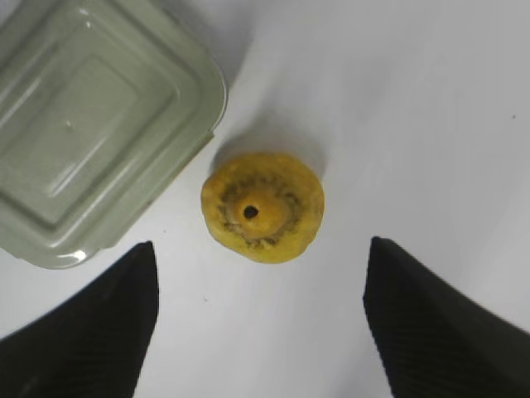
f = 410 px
**Question:** How far off is the lunch box @ column 92, row 125 from the fingertips in each gripper direction? [mm]
**Answer:** 81 millimeters left, 17 millimeters up, 96 millimeters forward

**Question:** Along the gripper's pointing direction, would the pear @ column 262, row 207 lie beyond a 30 millimeters advance?
**Answer:** Yes

